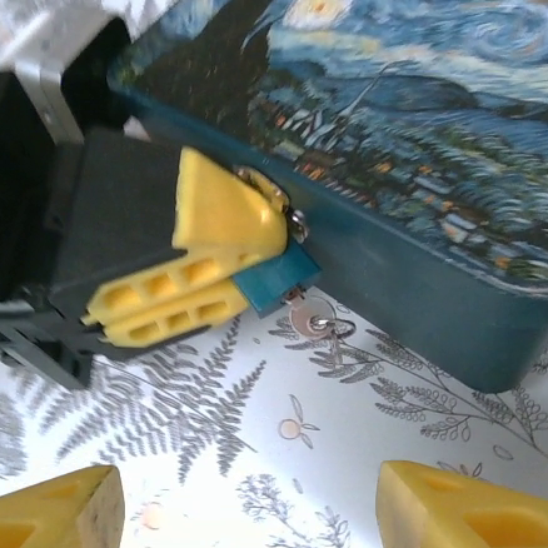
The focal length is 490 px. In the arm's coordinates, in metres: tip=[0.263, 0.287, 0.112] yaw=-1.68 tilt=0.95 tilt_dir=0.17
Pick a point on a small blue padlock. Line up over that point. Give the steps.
Small blue padlock: at (280, 282)
Where the gripper would land: (345, 510)
Error right in the image ≈ -0.001 m
Error up in the image ≈ 0.061 m
Image right, in the arm's axes = (cos(yaw), sin(yaw)) = (cos(-1.68), sin(-1.68)) = (-0.109, -0.994)
Image up, in the arm's axes = (-sin(yaw), cos(yaw)) = (0.994, -0.109)
Move = error right · image right + error up · image up = -0.001 · (-0.109, -0.994) + 0.061 · (0.994, -0.109) = (0.061, -0.006) m
Goal = tip + move = (0.263, 0.287) + (0.061, -0.006) = (0.324, 0.281) m
Distance to move = √(0.061² + (-0.006)²) = 0.061 m
Lined up before moving (within 0.02 m)? 0.061 ≥ 0.02, so no
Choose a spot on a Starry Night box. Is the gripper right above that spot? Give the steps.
Starry Night box: at (441, 164)
Where the gripper would land: (345, 510)
Error right in the image ≈ 0.048 m
Error up in the image ≈ 0.074 m
Image right, in the arm's axes = (cos(yaw), sin(yaw)) = (cos(-1.68), sin(-1.68)) = (-0.109, -0.994)
Image up, in the arm's axes = (-sin(yaw), cos(yaw)) = (0.994, -0.109)
Move = error right · image right + error up · image up = 0.048 · (-0.109, -0.994) + 0.074 · (0.994, -0.109) = (0.068, -0.056) m
Goal = tip + move = (0.263, 0.287) + (0.068, -0.056) = (0.331, 0.231) m
Distance to move = √(0.068² + (-0.056)²) = 0.088 m
Lined up (within 0.02 m)? 0.088 ≥ 0.02, so no
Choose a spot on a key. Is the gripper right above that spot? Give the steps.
Key: at (312, 320)
Where the gripper would land: (345, 510)
Error right in the image ≈ -0.005 m
Error up in the image ≈ 0.075 m
Image right, in the arm's axes = (cos(yaw), sin(yaw)) = (cos(-1.68), sin(-1.68)) = (-0.109, -0.994)
Image up, in the arm's axes = (-sin(yaw), cos(yaw)) = (0.994, -0.109)
Move = error right · image right + error up · image up = -0.005 · (-0.109, -0.994) + 0.075 · (0.994, -0.109) = (0.075, -0.003) m
Goal = tip + move = (0.263, 0.287) + (0.075, -0.003) = (0.338, 0.284) m
Distance to move = √(0.075² + (-0.003)²) = 0.075 m
Lined up (within 0.02 m)? 0.075 ≥ 0.02, so no
